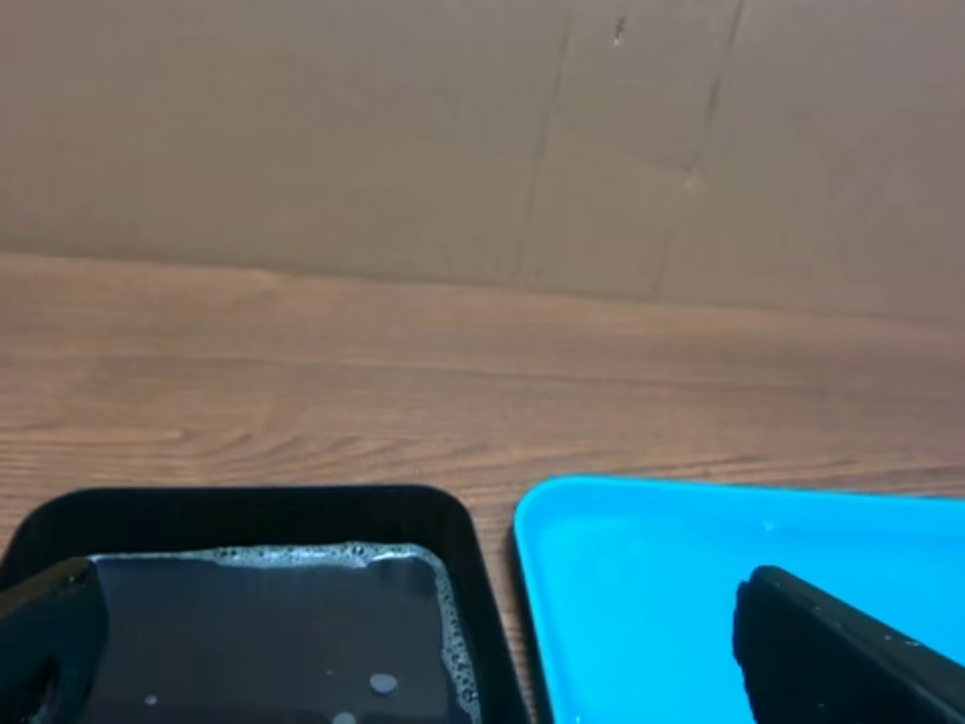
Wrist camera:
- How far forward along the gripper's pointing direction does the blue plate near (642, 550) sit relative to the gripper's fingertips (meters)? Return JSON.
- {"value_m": 0.194}
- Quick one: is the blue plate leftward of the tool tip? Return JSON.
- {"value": false}
